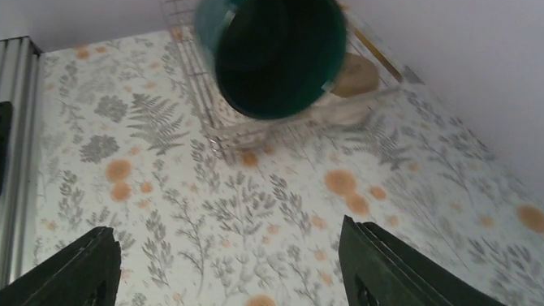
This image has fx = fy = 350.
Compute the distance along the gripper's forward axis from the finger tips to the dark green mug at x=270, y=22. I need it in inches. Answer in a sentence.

The fingertips would come level with the dark green mug at x=270, y=22 after a forward move of 7.6 in.

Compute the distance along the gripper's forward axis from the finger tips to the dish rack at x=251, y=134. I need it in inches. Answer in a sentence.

The fingertips would come level with the dish rack at x=251, y=134 after a forward move of 15.1 in.

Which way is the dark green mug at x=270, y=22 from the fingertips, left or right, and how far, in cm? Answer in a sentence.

I need to move sideways to line up with the dark green mug at x=270, y=22, and the move is 2.3 cm right.

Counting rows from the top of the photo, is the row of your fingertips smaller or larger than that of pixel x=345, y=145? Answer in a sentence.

The row number is larger for the fingertips.

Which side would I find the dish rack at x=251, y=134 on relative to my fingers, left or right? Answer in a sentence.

The lateral correction needed for the dish rack at x=251, y=134 is to the right.

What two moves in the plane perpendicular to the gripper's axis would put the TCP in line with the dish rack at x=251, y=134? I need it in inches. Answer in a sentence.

The in-plane displacement from the gripper axis to the dish rack at x=251, y=134 amounts to 0.7 in right and 6.5 in down.

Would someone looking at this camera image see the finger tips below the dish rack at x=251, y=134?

Yes.

